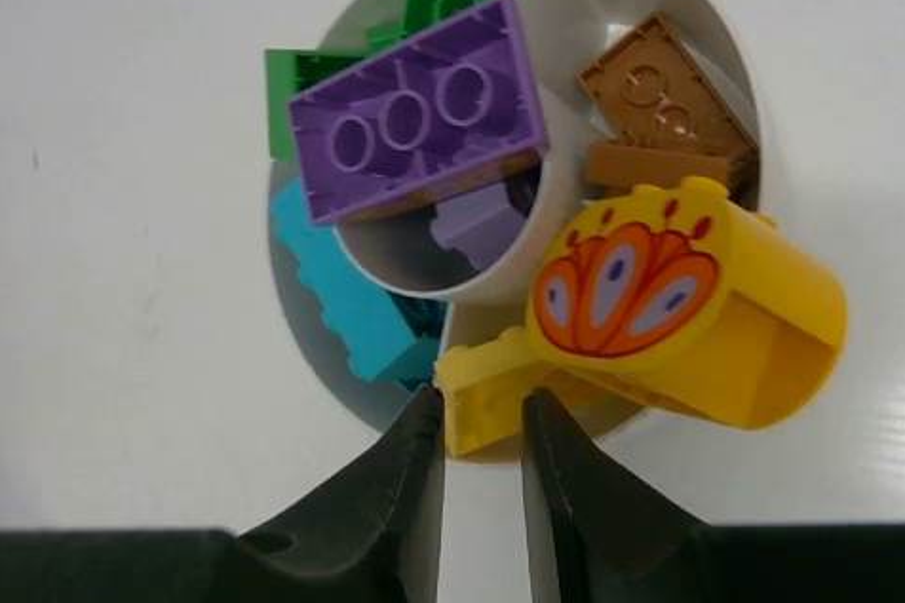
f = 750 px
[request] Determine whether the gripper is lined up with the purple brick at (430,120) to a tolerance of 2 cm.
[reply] No
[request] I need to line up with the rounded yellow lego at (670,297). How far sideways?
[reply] Right: 3.3 cm
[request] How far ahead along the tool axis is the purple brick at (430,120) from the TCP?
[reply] ~4.7 cm
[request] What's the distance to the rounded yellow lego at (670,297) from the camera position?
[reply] ~13.1 cm
